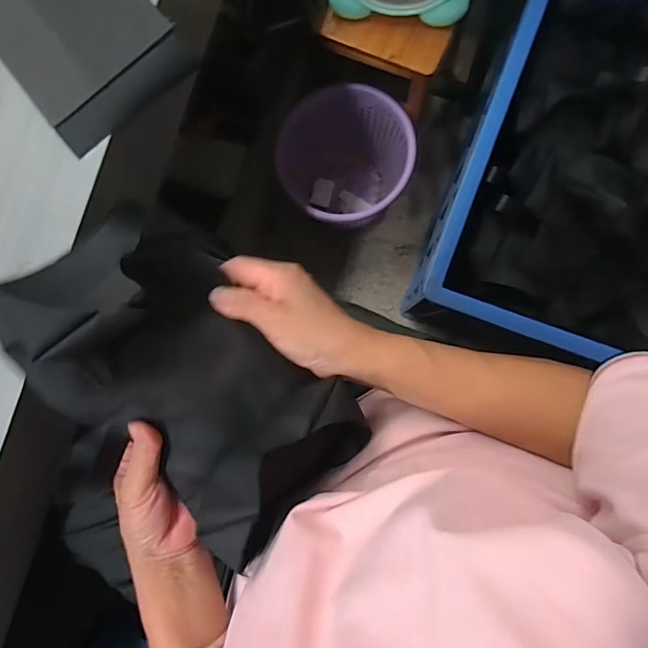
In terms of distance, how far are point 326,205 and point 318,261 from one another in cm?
14.9

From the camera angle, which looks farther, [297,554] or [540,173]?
[540,173]

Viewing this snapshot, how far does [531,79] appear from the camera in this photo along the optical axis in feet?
2.316

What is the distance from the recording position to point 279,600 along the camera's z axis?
295 millimetres

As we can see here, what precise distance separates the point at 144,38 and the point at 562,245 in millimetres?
603

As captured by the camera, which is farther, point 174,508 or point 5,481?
point 5,481

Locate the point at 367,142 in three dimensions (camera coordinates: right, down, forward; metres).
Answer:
(0.106, -0.450, 1.085)

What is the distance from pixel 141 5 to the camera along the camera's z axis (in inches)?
16.66

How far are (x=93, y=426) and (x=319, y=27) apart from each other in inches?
28.77

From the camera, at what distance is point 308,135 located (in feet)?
3.369

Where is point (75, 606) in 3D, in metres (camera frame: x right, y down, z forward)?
(-0.364, 0.409, 0.673)

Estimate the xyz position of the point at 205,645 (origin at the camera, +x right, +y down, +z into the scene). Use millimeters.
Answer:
(-93, 248, 365)

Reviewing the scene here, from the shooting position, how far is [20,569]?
20.18 inches

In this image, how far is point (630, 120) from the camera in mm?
675

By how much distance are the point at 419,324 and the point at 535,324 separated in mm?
489

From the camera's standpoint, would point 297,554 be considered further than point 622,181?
No

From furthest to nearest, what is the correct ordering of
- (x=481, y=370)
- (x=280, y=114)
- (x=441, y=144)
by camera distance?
1. (x=441, y=144)
2. (x=280, y=114)
3. (x=481, y=370)

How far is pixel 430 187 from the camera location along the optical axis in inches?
45.16

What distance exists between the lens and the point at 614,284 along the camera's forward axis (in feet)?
2.241

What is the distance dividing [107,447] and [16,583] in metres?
0.347

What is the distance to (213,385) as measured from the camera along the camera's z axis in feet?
1.066

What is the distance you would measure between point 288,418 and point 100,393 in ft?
0.423

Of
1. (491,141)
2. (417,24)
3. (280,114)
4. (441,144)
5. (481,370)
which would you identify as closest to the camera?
(481,370)
